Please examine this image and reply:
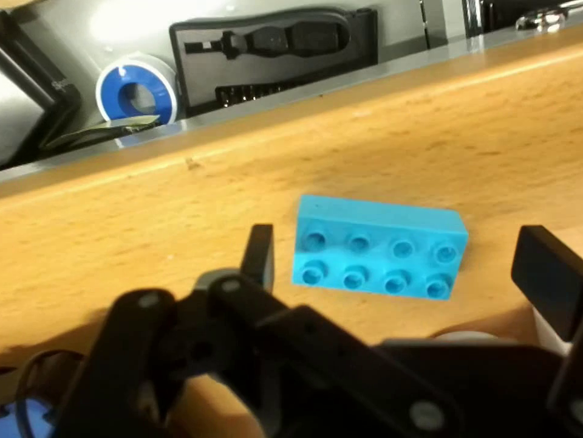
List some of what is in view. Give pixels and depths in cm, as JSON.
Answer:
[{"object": "blue brick", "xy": [376, 249], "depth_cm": 17.6}]

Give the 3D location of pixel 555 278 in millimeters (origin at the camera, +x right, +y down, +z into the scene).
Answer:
(80, 18, 131)

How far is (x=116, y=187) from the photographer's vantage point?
189 millimetres

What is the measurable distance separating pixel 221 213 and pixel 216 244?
0.016 m

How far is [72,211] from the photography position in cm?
19.7

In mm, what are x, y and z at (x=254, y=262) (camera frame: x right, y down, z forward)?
(-11, 13, 130)

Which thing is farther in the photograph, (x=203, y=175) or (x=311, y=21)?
(x=311, y=21)

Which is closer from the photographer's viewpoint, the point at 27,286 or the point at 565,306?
the point at 565,306

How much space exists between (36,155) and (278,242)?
0.662 feet

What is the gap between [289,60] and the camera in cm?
27.8

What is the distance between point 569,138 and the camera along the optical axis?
0.536ft

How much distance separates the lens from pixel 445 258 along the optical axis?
175 millimetres

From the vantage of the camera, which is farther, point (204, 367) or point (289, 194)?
point (289, 194)

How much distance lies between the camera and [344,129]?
0.558ft

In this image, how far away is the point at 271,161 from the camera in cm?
17.9

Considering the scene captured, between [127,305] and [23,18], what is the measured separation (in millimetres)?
279

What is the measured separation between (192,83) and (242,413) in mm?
209

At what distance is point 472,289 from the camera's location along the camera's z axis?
203 millimetres
